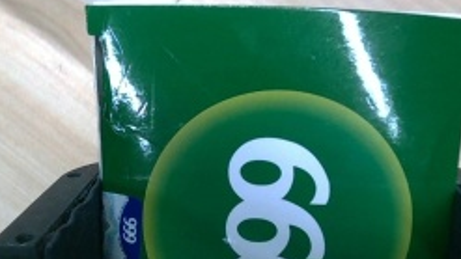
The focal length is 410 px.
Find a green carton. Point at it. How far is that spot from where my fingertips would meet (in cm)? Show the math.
Where the fingertips would meet: pixel (260, 181), depth ≈ 11.2 cm
Green carton: pixel (282, 122), depth ≈ 7.8 cm
Forward = object depth - fingertip depth = 7.8 - 11.2 = -3.4 cm
Right of the fingertips ≈ 0.2 cm
Down from the fingertips ≈ -1.3 cm
Straight-line distance = √(forward² + right² + down²) = √((-3.4)² + 0.2² + (-1.3)²) = 3.6 cm
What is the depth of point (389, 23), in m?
0.074
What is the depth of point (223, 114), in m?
0.078
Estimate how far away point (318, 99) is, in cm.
7.7
